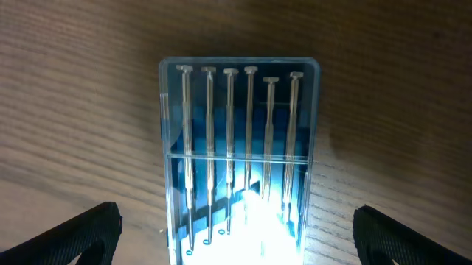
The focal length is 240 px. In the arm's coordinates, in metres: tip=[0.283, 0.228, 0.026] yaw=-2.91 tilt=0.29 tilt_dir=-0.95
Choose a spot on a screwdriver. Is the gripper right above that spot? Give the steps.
Screwdriver: pixel (296, 74)
Going straight down, the gripper lands at: (242, 186)
Gap right in the image ~ 0.025 m
Gap up in the image ~ 0.057 m
Image right, in the arm's axes = (cos(yaw), sin(yaw)) = (cos(-2.91), sin(-2.91)) = (-0.973, -0.230)
Image up, in the arm's axes = (-sin(yaw), cos(yaw)) = (0.230, -0.973)
Move = gap right * image right + gap up * image up = 0.025 * (-0.973, -0.230) + 0.057 * (0.230, -0.973) = (-0.011, -0.061) m
Target = tip + move = (0.283, 0.228) + (-0.011, -0.061) = (0.272, 0.167) m
Distance to move = sqrt((-0.011)**2 + (-0.061)**2) = 0.062 m
Lined up (within 0.02 m)? 0.062 >= 0.02, so no
